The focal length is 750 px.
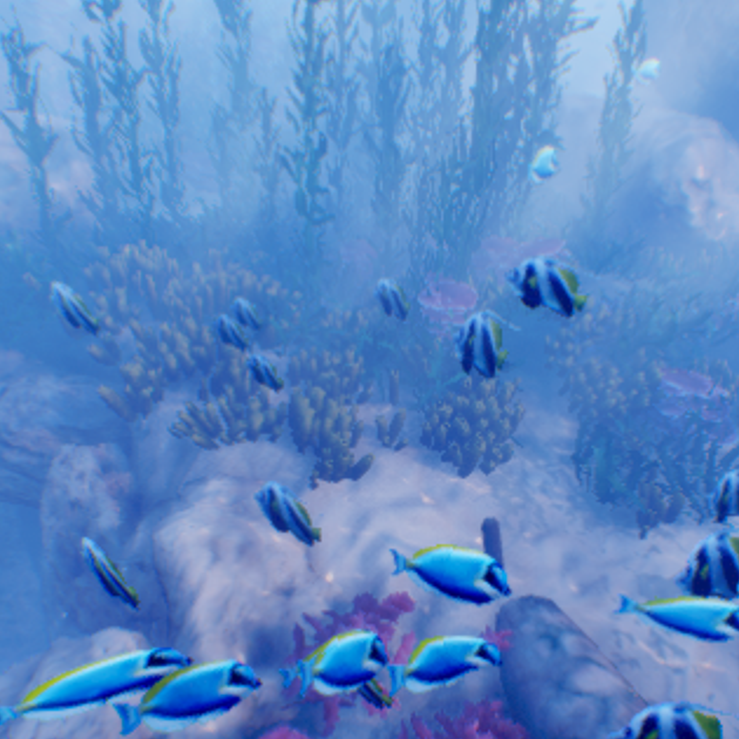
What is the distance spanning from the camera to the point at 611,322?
42.8ft

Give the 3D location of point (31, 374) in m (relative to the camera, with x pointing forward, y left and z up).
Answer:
(12.11, 5.05, -0.19)

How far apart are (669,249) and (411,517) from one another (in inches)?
400

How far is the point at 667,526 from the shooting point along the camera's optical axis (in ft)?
32.8

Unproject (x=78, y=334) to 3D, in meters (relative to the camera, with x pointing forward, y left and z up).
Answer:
(12.50, 4.46, 0.43)

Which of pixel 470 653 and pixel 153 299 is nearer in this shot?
pixel 470 653

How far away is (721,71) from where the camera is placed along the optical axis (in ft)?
52.5

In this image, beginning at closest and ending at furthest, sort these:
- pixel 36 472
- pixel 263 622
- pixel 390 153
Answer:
pixel 263 622
pixel 36 472
pixel 390 153

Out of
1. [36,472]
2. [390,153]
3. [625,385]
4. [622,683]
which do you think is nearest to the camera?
[622,683]

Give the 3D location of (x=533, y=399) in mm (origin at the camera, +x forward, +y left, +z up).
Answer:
(11901, -2676, -544)

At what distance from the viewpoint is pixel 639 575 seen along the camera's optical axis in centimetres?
905

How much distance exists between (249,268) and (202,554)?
295 inches

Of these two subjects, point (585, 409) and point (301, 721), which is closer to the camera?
point (301, 721)

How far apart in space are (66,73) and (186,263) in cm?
1494

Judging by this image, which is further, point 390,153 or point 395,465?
point 390,153

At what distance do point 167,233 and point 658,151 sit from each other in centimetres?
1019

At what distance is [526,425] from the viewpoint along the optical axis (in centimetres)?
1150

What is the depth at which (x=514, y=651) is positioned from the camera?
7.58m

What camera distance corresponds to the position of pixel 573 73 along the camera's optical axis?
38.3 metres

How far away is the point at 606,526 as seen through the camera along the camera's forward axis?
10007 millimetres

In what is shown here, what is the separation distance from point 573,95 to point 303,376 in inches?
501

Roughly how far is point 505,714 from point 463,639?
4.57 m

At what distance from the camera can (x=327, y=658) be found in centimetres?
361
